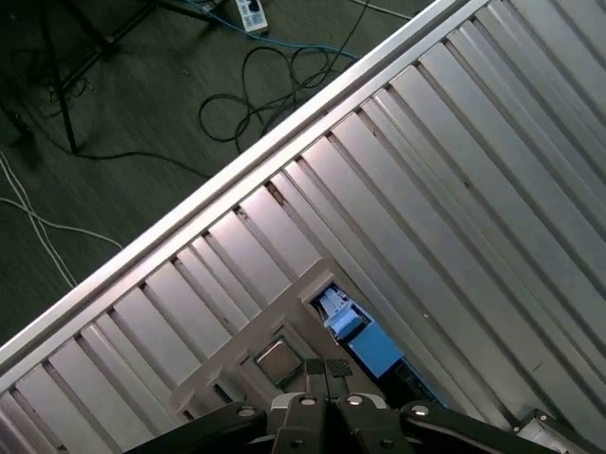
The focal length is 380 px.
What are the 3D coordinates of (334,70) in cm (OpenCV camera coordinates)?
(11.3, -53.8, 125.0)

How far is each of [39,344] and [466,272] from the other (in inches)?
17.11

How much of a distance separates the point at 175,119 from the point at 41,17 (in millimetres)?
413

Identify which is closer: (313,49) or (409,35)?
(409,35)

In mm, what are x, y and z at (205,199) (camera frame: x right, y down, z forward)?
(-95, -32, 375)

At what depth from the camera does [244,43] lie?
4.055ft

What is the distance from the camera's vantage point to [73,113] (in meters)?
1.204

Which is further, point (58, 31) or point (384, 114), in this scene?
point (58, 31)

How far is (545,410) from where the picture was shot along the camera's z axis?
0.380m

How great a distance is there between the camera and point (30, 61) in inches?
47.36

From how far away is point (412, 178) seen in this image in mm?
388

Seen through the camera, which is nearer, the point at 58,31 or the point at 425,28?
the point at 425,28

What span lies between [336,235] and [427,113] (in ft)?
0.520

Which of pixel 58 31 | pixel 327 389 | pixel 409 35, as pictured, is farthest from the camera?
pixel 58 31

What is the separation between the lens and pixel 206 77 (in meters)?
1.226

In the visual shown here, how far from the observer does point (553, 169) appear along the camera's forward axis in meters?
0.392

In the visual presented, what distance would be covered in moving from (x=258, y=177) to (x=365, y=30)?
1115mm

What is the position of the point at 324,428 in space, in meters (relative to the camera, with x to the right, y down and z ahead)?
(0.006, 0.052, 0.098)

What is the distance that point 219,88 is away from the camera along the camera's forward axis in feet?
4.025

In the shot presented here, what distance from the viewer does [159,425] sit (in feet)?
1.200

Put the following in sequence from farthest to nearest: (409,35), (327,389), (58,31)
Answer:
(58,31), (409,35), (327,389)

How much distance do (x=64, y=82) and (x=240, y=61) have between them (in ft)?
1.789

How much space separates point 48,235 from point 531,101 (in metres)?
1.330
